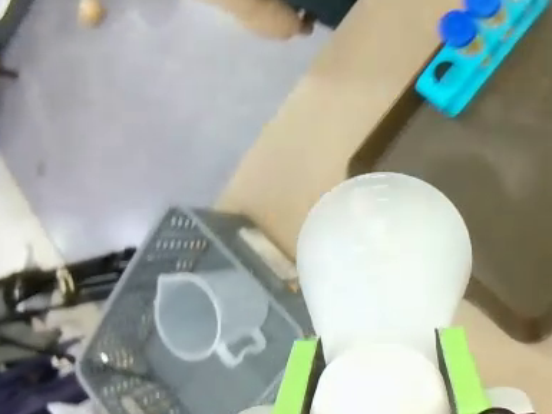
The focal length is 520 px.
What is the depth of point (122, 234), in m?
1.96
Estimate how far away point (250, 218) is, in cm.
66.2
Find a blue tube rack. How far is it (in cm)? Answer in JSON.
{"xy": [456, 72], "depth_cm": 49.8}
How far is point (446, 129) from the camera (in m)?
0.56
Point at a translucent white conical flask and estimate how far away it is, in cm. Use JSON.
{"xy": [383, 249], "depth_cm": 18.7}
